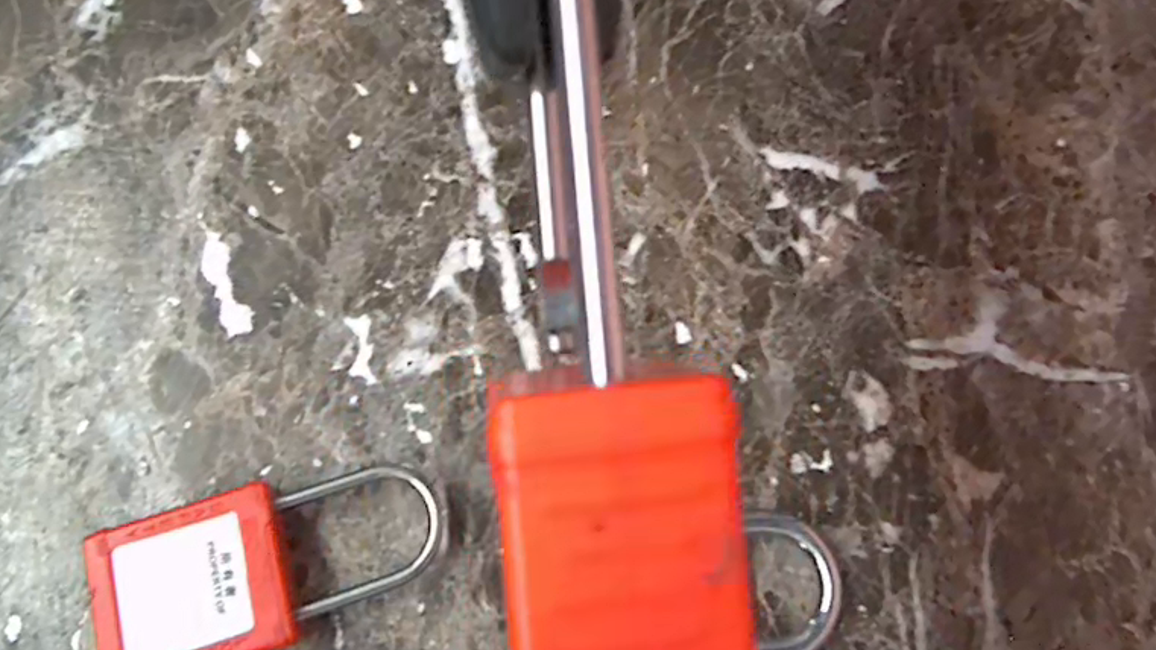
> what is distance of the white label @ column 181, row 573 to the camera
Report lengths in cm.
25.5 centimeters.
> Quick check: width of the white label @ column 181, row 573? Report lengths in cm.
3.2 centimeters.
